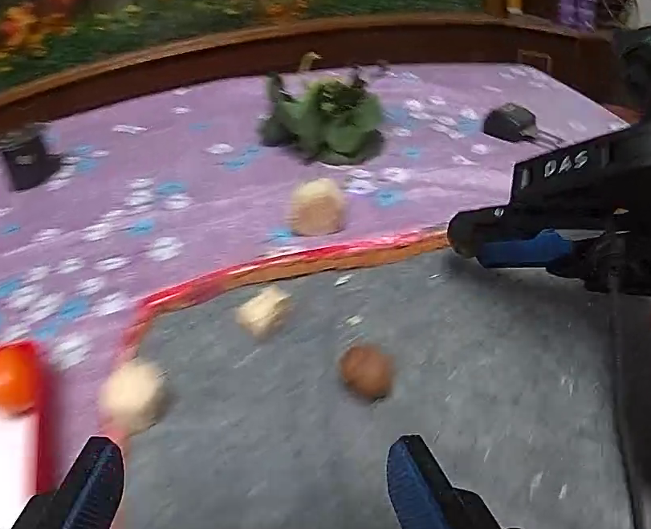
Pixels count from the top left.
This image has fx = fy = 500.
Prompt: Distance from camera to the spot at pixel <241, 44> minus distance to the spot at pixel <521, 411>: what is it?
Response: 101.3 cm

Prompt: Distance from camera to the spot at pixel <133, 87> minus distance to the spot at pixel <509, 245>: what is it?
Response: 95.3 cm

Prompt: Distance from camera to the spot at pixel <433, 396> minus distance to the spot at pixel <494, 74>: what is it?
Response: -44.4 cm

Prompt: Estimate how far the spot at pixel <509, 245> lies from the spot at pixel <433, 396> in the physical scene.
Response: 9.2 cm

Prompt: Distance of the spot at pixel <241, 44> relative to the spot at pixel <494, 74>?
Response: 79.1 cm

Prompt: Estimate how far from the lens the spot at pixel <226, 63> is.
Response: 124.7 cm

